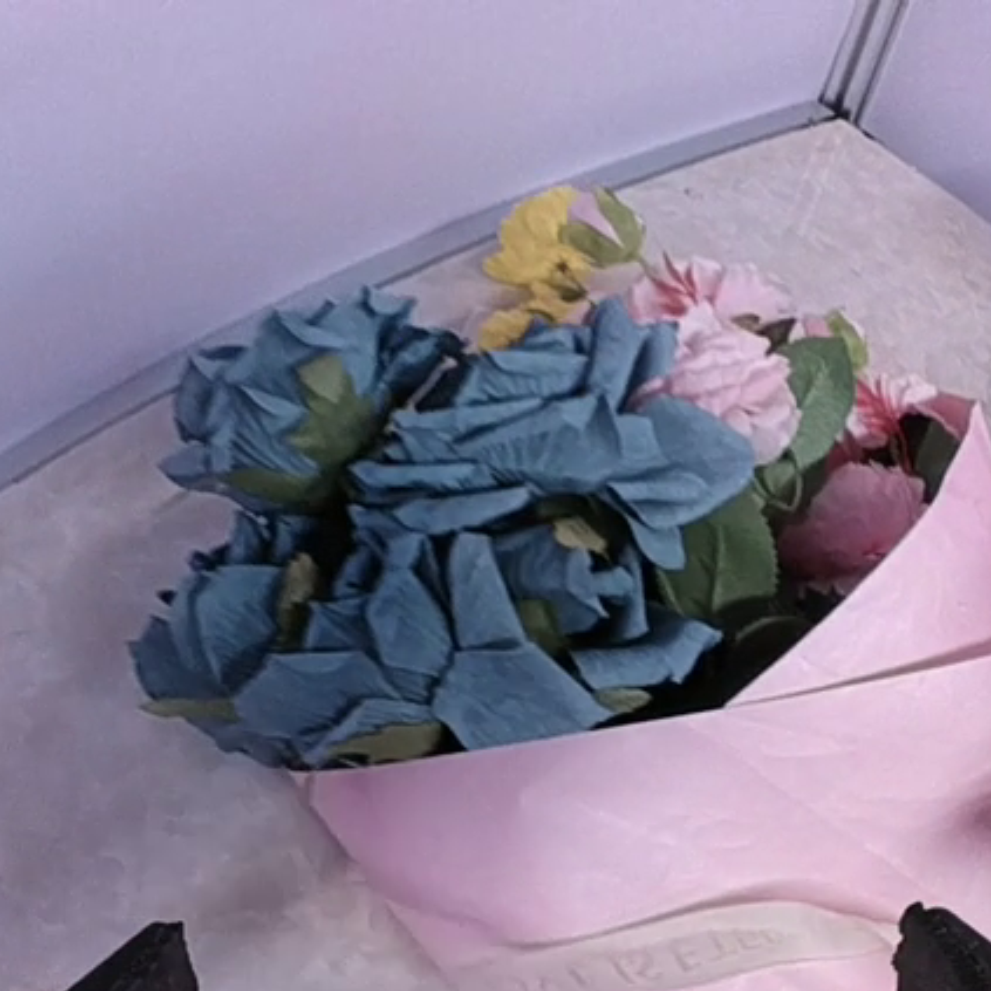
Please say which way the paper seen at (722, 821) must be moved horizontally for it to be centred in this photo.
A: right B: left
B: left
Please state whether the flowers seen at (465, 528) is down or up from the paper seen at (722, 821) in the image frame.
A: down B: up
B: up
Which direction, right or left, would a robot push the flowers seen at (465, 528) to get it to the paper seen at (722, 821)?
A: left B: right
B: right
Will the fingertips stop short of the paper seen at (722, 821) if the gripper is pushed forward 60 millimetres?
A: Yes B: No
A: Yes
